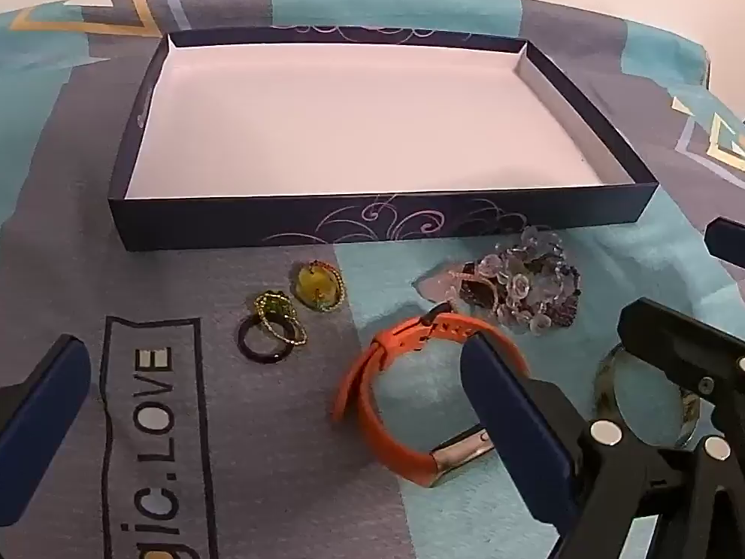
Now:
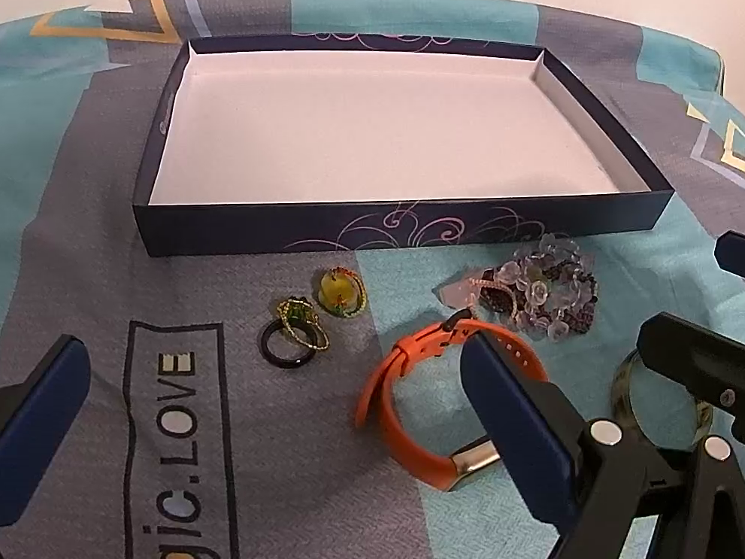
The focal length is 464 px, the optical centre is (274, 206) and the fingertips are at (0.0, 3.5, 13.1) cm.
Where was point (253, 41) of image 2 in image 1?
[233, 34]
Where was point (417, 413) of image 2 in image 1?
[396, 408]
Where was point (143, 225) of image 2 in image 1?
[119, 220]
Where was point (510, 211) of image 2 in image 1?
[490, 204]
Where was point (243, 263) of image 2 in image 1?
[219, 257]
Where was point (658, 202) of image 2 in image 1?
[642, 195]
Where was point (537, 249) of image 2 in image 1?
[519, 242]
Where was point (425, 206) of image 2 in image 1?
[404, 199]
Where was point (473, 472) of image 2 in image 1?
[455, 468]
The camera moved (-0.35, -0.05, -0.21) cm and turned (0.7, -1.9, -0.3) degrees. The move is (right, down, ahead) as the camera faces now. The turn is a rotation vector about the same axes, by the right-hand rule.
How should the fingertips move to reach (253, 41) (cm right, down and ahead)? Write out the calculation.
In image 1: (233, 34)
Lens distortion: small
Corrected for the turn = (233, 34) rotated by (-0.7, 1.9, 0.3) degrees = (249, 41)
Shift in x = 249 − 253 = -4 px, too small to triangulate
Depth ≈ 33.0 cm
Right of the camera ≈ -1.5 cm
Down from the camera ≈ -12.3 cm
Offset = (right, down, depth) − fingertips = (-1.5, -12.3, 33.0) − (0.0, 3.5, 13.1) = (-1.5, -15.8, 19.9) cm
If I closed now, would that point be between the fingertips? no
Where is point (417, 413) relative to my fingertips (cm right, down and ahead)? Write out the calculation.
In image 1: (396, 408)
Lens distortion: too large to triangulate
Depth ≈ 15.5 cm
Right of the camera ≈ 5.3 cm
Down from the camera ≈ 7.7 cm
Offset = (right, down, depth) − fingertips = (5.3, 7.7, 15.5) − (0.0, 3.5, 13.1) = (5.3, 4.2, 2.4) cm
If I closed now, would that point be between the fingertips? no
